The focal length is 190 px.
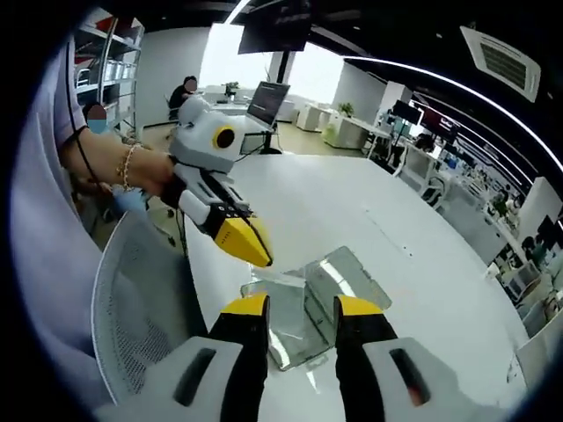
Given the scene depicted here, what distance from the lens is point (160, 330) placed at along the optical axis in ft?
0.651

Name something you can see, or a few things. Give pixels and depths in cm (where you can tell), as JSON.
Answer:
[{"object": "clear acrylic guide fixture", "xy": [291, 324]}, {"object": "bracelet", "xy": [125, 165]}, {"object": "white table", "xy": [335, 202], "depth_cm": 66.9}, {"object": "clear divider panel", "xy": [345, 274]}]

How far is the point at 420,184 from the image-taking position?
5.861 ft

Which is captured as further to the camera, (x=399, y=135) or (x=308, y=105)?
(x=308, y=105)

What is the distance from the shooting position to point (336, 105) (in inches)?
193.82

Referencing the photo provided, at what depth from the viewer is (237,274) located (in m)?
0.357

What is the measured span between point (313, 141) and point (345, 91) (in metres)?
2.439

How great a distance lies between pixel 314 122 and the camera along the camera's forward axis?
463.1cm

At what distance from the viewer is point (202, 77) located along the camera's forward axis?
2.965m

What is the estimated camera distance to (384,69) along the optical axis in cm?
395.1

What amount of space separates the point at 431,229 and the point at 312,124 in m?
4.692

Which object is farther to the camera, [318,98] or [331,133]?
[318,98]

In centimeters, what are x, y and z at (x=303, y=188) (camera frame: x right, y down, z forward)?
(2.8, -9.6, 68.8)

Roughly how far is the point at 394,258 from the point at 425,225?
1.287ft

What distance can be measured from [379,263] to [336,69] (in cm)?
585.7

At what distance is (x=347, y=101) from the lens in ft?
16.215

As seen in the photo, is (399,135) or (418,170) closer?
(418,170)

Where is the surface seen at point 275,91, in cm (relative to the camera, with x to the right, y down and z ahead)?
(-10.1, -62.9, 79.7)
